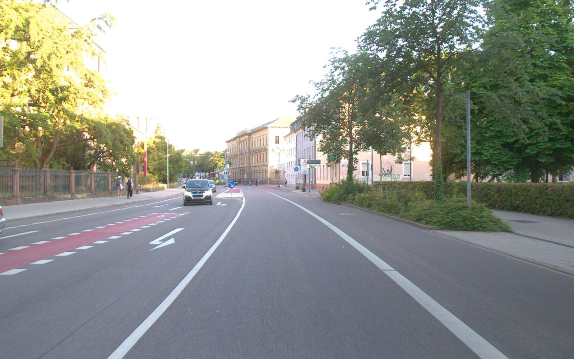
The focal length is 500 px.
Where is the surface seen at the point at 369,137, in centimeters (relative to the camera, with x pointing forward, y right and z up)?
(2760, 455, 218)

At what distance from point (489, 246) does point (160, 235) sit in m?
8.73

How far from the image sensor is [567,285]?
757cm

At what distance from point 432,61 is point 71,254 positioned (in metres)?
13.8

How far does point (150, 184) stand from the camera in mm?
68807

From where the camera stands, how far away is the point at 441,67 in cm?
2169

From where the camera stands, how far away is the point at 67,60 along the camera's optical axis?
32742mm

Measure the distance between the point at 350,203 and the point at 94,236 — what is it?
20972mm

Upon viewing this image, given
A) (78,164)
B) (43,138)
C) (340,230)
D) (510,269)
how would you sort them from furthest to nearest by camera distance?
(78,164)
(43,138)
(340,230)
(510,269)

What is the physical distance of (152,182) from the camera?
68662 mm

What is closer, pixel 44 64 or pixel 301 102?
pixel 44 64

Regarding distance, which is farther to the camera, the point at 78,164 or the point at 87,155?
the point at 87,155

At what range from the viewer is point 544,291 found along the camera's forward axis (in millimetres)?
7018

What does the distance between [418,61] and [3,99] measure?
25.2 m

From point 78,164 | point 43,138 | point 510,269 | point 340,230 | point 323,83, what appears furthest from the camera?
point 78,164

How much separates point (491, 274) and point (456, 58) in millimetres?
12053

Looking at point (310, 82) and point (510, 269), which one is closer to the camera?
point (510, 269)

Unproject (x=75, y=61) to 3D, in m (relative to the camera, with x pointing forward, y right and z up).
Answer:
(33.02, -13.82, 7.36)

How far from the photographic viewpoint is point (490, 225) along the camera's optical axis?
52.5 ft

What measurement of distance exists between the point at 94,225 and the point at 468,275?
45.0 ft

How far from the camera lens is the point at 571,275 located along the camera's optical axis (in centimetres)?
837

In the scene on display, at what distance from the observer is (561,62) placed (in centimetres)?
2923

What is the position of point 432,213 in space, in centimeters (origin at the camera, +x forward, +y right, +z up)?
(1746, 506, -112)
